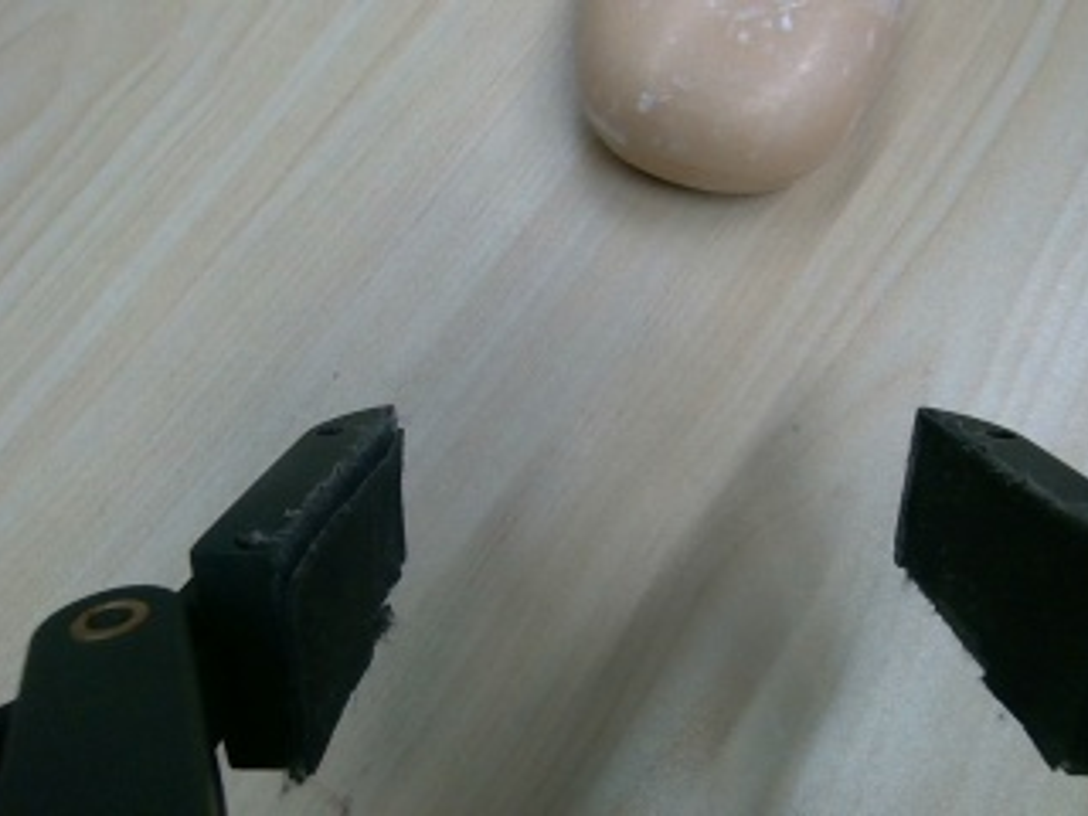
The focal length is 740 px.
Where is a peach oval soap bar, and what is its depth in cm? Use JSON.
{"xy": [725, 83], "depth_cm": 12.1}
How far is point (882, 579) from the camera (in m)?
0.127
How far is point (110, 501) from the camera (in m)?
0.129
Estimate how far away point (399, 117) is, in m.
0.147
